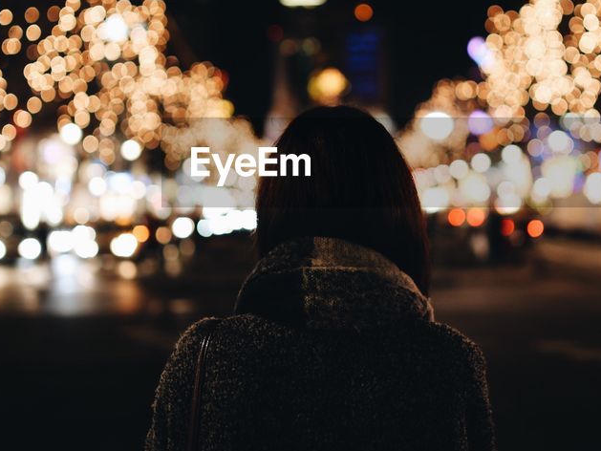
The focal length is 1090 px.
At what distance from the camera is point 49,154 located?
7107 cm

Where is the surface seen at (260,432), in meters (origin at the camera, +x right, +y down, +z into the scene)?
(-0.09, 0.45, 2.40)

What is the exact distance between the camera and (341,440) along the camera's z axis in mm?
2389

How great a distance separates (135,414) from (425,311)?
26.4 ft

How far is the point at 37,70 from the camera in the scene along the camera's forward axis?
46218 millimetres

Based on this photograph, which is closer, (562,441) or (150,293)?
(562,441)

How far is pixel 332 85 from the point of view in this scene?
1928 inches

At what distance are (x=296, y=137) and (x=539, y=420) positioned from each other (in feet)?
24.4

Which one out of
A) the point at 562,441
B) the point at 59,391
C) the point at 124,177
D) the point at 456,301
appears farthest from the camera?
the point at 124,177

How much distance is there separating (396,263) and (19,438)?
7.21 m

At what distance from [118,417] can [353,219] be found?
25.8 feet

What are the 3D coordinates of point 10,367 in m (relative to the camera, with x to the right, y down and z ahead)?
(-3.44, 1.68, 13.24)

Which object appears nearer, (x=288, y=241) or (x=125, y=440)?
(x=288, y=241)

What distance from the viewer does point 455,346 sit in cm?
241

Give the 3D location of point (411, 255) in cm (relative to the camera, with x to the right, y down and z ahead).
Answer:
(27, 7, 263)

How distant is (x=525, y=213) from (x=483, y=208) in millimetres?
10755

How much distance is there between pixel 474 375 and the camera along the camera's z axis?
243cm

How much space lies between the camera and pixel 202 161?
4023 mm

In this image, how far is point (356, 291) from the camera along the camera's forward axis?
236 cm

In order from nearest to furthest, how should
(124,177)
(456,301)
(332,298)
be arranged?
(332,298) < (456,301) < (124,177)

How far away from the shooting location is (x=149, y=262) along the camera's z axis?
3602 centimetres

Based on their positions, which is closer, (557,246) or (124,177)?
(557,246)

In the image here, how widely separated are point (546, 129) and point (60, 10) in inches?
1583
